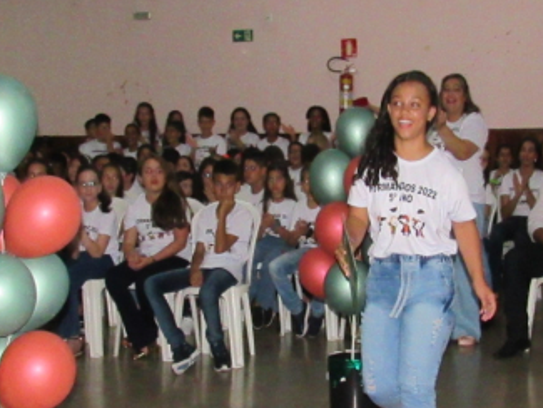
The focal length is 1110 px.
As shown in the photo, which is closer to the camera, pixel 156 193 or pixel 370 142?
pixel 370 142

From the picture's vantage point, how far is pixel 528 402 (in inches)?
198

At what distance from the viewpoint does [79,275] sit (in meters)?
6.80

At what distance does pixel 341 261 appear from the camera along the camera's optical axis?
4.41m

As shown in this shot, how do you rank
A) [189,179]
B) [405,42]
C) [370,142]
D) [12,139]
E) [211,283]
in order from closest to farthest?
[12,139] → [370,142] → [211,283] → [189,179] → [405,42]

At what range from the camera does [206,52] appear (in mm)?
11648

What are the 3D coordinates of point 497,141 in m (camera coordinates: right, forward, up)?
(2.08, 10.19, 0.58)

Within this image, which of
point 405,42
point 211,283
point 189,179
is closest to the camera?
point 211,283

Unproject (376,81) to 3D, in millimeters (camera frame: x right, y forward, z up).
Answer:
(1021, 10750, 1182)

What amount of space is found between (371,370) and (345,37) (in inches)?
298

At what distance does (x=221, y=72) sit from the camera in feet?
37.9

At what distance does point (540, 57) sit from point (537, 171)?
4.07ft

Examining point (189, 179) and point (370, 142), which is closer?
point (370, 142)

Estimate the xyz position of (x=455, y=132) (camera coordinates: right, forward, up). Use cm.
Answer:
(100, 599, 38)

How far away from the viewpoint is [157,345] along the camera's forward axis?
676 centimetres

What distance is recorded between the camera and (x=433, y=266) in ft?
11.5

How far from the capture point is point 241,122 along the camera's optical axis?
10.5m

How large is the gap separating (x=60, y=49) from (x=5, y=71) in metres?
0.82

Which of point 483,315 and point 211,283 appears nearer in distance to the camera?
point 483,315

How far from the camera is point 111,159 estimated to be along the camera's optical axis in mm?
7759

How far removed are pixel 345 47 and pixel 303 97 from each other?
2.32ft

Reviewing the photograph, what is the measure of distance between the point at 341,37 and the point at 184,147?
1.87 m

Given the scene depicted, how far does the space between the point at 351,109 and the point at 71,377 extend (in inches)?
80.4
